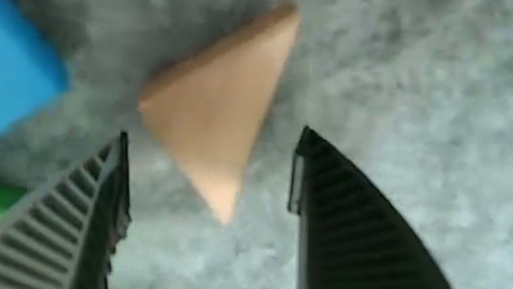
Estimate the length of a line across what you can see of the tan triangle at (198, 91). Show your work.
Actual size ≈ 2.3 cm
Edge pixels: (156, 76), (266, 116)
Size in pixels = √((266 − 156)² + (116 − 76)²) = 117 px
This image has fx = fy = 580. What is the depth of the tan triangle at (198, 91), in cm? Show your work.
Depth = focal length × actual size / size in pixels = 580 × 2.3 / 117 = 11.4 cm
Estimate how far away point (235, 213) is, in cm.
12.7
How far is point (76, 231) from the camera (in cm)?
9.3
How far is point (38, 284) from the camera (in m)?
0.083
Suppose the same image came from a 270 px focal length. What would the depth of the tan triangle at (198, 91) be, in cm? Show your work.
Depth = focal length × actual size / size in pixels = 270 × 2.3 / 117 = 5.3 cm
